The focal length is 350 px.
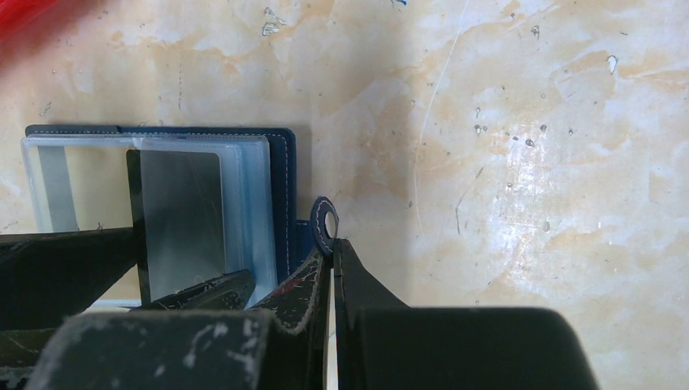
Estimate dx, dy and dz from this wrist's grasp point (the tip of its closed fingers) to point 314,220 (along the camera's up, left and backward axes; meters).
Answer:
(0.010, 0.010, -0.015)

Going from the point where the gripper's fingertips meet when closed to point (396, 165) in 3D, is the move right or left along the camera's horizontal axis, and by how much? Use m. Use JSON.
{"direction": "right", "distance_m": 0.027}

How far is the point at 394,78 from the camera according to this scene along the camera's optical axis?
0.491 ft

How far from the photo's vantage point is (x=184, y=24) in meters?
0.17

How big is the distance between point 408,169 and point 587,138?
0.233 ft

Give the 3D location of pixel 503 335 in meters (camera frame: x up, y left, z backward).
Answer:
(-0.013, -0.015, -0.032)

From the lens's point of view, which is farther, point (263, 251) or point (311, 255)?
point (263, 251)

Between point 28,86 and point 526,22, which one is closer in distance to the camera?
point 526,22

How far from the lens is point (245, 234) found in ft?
0.53

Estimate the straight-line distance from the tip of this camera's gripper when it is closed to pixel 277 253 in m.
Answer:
0.03

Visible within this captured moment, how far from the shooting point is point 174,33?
16.9 cm

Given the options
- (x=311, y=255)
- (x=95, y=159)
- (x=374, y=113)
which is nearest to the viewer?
(x=311, y=255)

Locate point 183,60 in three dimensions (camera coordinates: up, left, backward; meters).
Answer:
(0.067, 0.079, -0.170)

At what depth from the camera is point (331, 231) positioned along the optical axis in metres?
0.17

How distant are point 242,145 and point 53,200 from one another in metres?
0.12

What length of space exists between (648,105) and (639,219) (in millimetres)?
44

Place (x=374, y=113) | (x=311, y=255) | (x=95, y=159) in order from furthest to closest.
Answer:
(x=95, y=159)
(x=374, y=113)
(x=311, y=255)

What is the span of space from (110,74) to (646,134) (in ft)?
0.80

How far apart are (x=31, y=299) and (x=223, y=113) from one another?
0.360ft

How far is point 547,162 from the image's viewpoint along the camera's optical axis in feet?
0.47

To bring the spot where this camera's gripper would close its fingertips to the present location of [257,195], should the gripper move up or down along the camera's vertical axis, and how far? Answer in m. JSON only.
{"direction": "up", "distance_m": 0.021}

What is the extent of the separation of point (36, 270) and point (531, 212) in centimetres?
20.2

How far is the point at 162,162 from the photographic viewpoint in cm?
16.6

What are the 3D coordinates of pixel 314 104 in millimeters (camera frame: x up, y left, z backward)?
(42, 14, -159)

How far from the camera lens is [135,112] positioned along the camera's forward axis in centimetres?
18.1

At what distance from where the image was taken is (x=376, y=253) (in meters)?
0.17
